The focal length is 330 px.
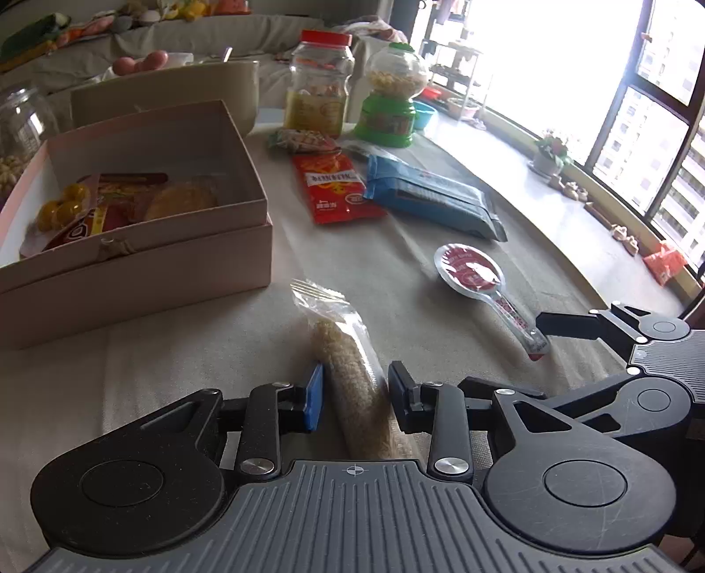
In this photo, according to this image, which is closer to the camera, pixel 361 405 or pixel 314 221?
pixel 361 405

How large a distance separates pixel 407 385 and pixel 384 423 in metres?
0.026

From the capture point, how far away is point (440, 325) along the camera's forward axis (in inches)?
8.50

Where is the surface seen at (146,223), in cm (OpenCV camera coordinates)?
(-10.4, -3.4, 14.0)

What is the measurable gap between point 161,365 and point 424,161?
385 millimetres

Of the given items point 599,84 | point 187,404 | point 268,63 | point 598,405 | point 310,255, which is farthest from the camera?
point 599,84

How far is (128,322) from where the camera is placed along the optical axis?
0.563 feet

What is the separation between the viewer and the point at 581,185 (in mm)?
2093

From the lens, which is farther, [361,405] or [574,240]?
[574,240]

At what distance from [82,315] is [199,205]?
109mm

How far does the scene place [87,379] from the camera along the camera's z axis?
139 millimetres

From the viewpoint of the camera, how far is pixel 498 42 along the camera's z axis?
2273mm

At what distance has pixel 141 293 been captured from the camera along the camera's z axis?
166 mm

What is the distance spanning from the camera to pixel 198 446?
0.212 feet

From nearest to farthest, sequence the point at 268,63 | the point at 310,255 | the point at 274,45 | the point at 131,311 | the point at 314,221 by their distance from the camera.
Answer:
the point at 131,311
the point at 310,255
the point at 314,221
the point at 268,63
the point at 274,45

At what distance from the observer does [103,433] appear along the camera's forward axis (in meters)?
0.122

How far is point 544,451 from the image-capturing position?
60mm

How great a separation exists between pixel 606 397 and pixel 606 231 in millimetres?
2477

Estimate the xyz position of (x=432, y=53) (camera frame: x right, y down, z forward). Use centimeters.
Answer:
(89.7, -268.9, 293.4)

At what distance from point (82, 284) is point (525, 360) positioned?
28.5 cm

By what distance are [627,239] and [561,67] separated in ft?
5.202

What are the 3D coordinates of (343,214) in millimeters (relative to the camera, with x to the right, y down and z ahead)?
(-8, -66, 279)

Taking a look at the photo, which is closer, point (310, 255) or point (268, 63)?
point (310, 255)
